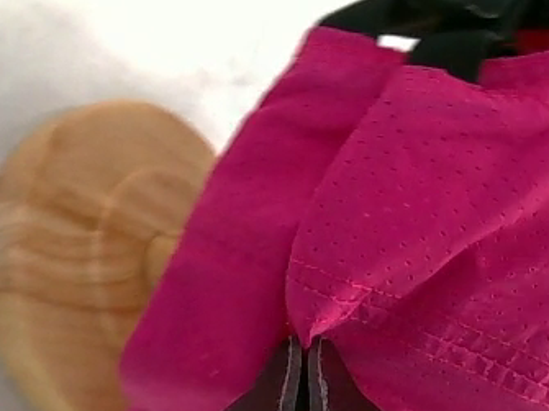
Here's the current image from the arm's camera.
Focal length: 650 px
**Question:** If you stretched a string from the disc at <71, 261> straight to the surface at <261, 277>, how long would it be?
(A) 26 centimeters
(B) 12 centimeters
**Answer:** (B)

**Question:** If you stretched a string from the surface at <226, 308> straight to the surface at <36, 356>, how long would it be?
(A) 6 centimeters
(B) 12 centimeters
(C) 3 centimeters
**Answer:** (B)

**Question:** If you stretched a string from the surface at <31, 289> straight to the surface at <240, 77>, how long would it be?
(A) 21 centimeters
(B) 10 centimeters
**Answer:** (A)

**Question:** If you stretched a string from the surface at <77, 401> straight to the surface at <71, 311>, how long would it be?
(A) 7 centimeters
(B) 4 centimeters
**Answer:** (B)

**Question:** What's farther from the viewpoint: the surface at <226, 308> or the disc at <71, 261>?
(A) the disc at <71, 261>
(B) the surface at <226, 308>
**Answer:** (A)

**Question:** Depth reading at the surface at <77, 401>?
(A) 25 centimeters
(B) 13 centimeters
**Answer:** (A)

